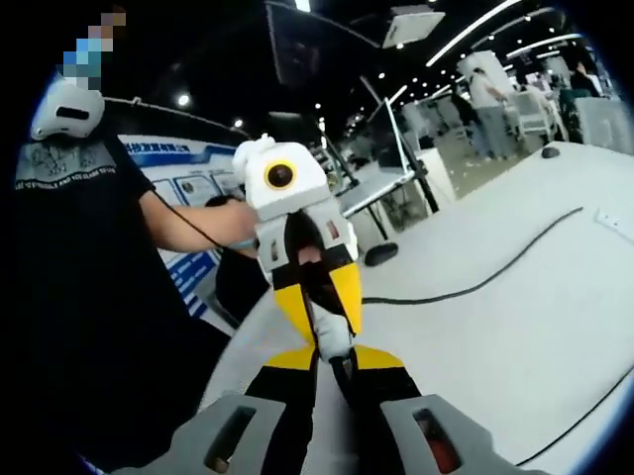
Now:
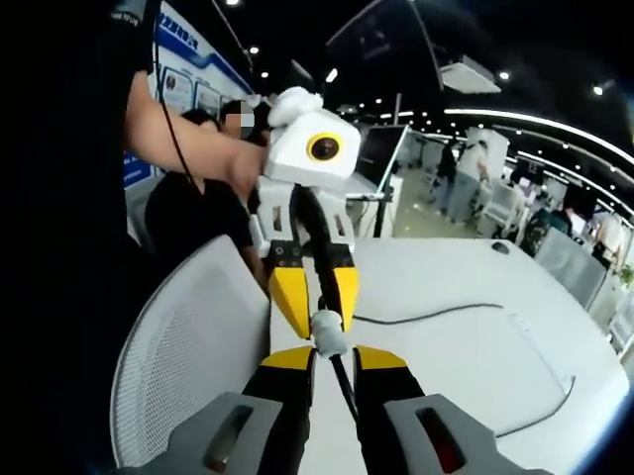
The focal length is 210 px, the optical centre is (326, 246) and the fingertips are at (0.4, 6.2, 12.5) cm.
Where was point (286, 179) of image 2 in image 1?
[274, 215]
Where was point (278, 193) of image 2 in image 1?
[274, 228]
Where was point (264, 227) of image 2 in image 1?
[264, 262]
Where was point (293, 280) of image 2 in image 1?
[291, 297]
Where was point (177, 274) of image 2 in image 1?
[239, 331]
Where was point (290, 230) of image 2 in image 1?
[286, 254]
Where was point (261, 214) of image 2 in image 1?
[261, 253]
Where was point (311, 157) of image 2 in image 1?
[276, 189]
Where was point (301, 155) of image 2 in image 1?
[268, 192]
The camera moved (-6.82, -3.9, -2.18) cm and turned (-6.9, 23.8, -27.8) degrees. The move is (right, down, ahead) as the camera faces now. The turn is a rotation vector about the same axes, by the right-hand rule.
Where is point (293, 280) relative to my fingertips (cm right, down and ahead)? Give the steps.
In image 1: (291, 297)
Lens distortion: small
Corrected for the turn = (291, 297) rotated by (6.9, -23.8, 27.8) degrees = (175, 229)
Parallax in x = 175 − 293 = -118 px
Pixels from centre = 175 − 326 = -151 px
Depth = (focal length × move right − pixels from centre × move ahead) ÷ parallax = (210 × (-6.82) − (-151) × (-2.18)) ÷ (-118) = (-1432.2 − 329.18) ÷ (-118) = -1761.38 ÷ (-118) = 14.9 cm
Right of the camera = (x − centre x) × depth ÷ focal length = (293 − 326) × 14.9 ÷ 210 = -2.3 cm
Down from the camera = (y − centre y) × depth ÷ focal length = (280 − 246) × 14.9 ÷ 210 = 2.4 cm
Offset = (right, down, depth) − fingertips = (-2.3, 2.4, 14.9) − (0.4, 6.2, 12.5) = (-2.7, -3.8, 2.4) cm
Between the fingers? no
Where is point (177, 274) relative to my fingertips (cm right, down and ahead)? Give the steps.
In image 1: (239, 331)
Lens distortion: too large to triangulate
Depth ≈ 21.8 cm
Right of the camera ≈ -19.0 cm
Down from the camera ≈ 3.7 cm
Offset = (right, down, depth) − fingertips = (-19.0, 3.7, 21.8) − (0.4, 6.2, 12.5) = (-19.4, -2.5, 9.3) cm
Between the fingers? no
